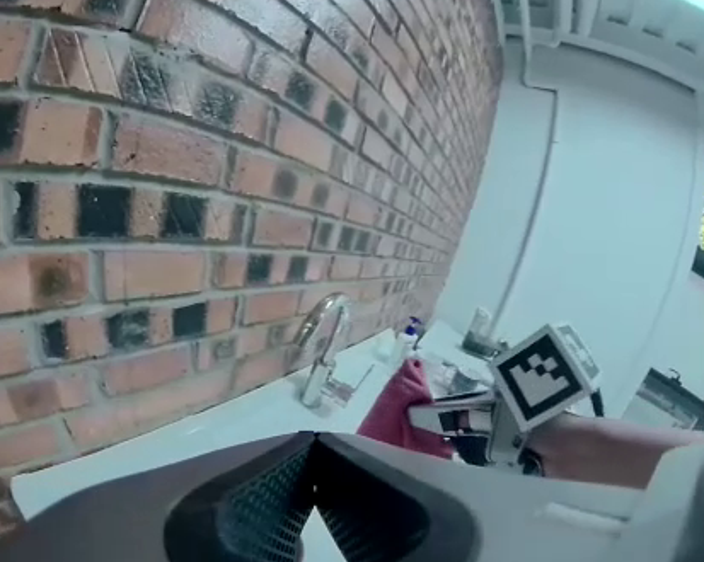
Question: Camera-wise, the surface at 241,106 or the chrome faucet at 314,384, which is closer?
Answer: The surface at 241,106

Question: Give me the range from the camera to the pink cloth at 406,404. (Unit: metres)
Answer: 0.28 metres

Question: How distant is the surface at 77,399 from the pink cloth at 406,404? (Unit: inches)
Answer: 14 inches

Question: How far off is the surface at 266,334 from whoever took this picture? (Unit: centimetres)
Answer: 39 centimetres

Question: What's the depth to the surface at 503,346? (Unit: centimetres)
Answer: 125 centimetres

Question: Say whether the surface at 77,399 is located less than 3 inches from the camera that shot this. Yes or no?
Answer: No

